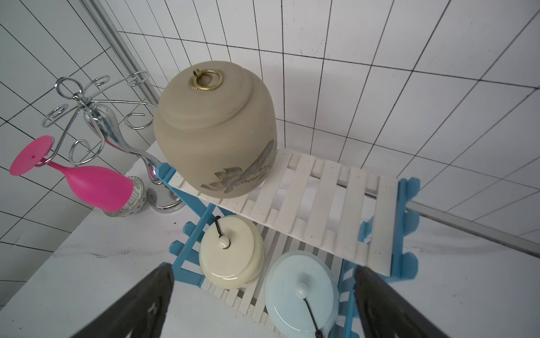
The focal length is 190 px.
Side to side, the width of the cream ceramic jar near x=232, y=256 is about 118 mm.
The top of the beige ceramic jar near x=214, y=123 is 400 mm above the counter.
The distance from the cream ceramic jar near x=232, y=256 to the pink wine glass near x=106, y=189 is 312 mm.
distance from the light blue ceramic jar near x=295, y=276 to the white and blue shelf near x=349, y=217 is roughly 157 mm
